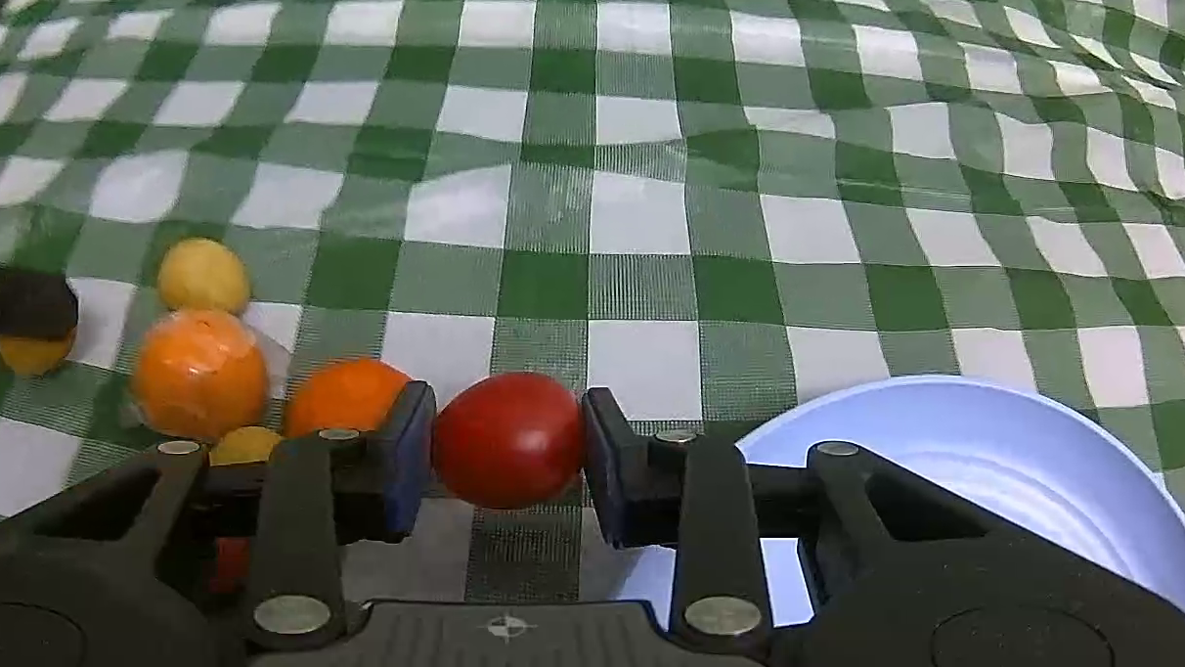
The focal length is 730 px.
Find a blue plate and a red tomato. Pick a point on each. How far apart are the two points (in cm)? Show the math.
Blue plate: pixel (1012, 452), depth: about 16.7 cm
Red tomato: pixel (512, 438), depth: about 12.6 cm
Gap in the image plane: about 14.7 cm
Depth gap = 16.7 - 12.6 = 4.1 cm
Straight-line distance = sqrt(gap in the image plane^2 + depth gap^2) = sqrt(14.7^2 + 4.1^2) = 15.3 cm
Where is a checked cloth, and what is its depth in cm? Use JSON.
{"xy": [719, 1], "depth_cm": 32.6}
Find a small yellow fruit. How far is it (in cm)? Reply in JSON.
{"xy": [202, 275], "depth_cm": 20.6}
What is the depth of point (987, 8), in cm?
34.2
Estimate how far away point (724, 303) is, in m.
0.218
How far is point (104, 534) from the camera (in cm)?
7.2
